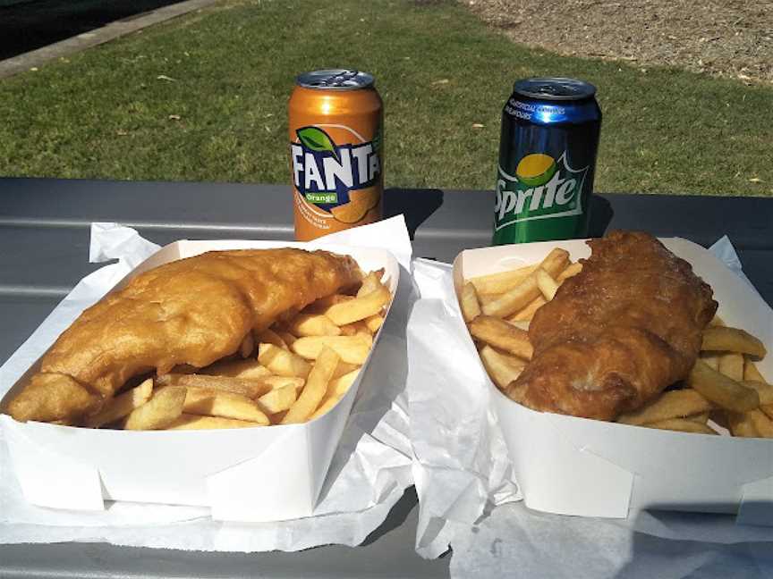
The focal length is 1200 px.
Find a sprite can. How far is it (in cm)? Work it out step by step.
Position in the image: (546, 162)
Edge pixels: (533, 240), (560, 78)
Span in pixels = sqrt((560 - 533)^2 + (240 - 78)^2) = 164 px
True span: about 10.9 cm
Distance from the camera = focal length * true span / span in pixels = 1200 * 10.9 / 164 = 79.8 cm
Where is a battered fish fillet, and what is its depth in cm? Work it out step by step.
Position in the image: (176, 323)
Edge pixels: (7, 409), (348, 256)
Span in pixels = sqrt((348 - 7)^2 + (409 - 256)^2) = 374 px
True span: about 20.9 cm
Distance from the camera = focal length * true span / span in pixels = 1200 * 20.9 / 374 = 67.1 cm
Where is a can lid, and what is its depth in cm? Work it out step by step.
Position in the image: (554, 88)
Edge pixels: (513, 87), (595, 90)
Span in pixels = sqrt((595 - 513)^2 + (90 - 87)^2) = 82 px
True span: about 5.5 cm
Distance from the camera = focal length * true span / span in pixels = 1200 * 5.5 / 82 = 80.5 cm
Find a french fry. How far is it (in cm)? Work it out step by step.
Position in the image: (216, 383)
Edge pixels: (156, 378), (269, 388)
Span in pixels = sqrt((269 - 156)^2 + (388 - 378)^2) = 113 px
True span: about 6.3 cm
Distance from the camera = focal length * true span / span in pixels = 1200 * 6.3 / 113 = 66.9 cm
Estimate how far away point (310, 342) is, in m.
0.710
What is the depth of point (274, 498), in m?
0.623
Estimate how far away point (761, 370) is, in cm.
72.3
